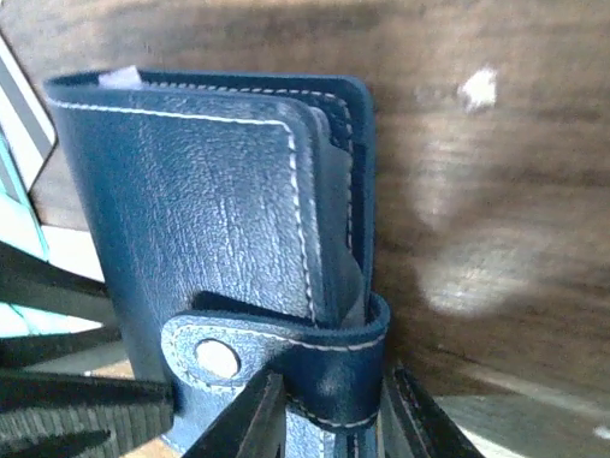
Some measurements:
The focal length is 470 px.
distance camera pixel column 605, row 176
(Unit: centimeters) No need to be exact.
6

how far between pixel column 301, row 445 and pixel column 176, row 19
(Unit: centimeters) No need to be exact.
9

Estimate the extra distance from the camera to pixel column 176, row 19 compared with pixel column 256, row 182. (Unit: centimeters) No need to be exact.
2

